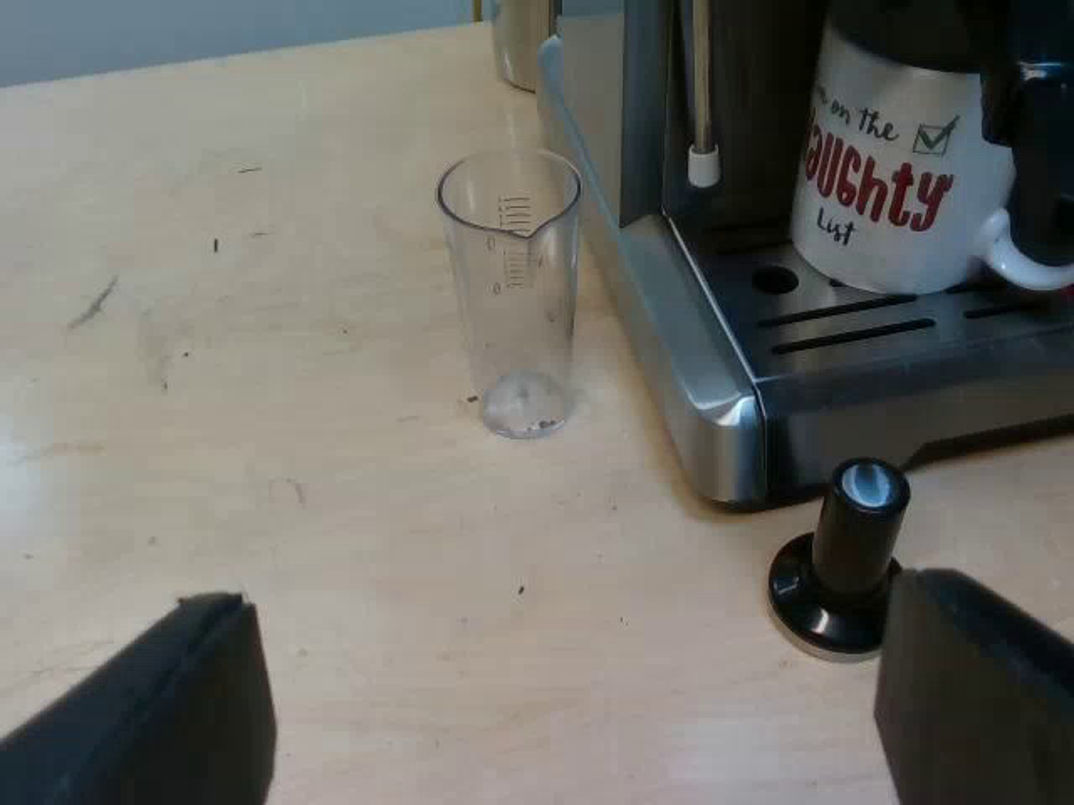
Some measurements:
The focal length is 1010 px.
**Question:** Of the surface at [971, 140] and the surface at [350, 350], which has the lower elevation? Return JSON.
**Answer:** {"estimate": "surface at [350, 350]"}

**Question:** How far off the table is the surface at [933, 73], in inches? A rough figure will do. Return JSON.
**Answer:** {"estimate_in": 6}

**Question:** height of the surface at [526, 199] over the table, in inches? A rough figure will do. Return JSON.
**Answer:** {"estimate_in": 4}

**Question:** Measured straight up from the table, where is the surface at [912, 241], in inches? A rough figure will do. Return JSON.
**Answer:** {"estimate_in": 3}

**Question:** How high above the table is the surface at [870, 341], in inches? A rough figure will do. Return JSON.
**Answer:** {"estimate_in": 2}

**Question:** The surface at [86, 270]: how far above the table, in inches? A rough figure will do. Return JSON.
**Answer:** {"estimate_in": 0}

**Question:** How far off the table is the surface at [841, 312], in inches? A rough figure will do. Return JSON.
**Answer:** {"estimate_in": 2}

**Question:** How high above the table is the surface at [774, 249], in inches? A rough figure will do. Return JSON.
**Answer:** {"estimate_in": 2}

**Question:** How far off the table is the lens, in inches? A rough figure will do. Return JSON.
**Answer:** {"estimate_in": 13}

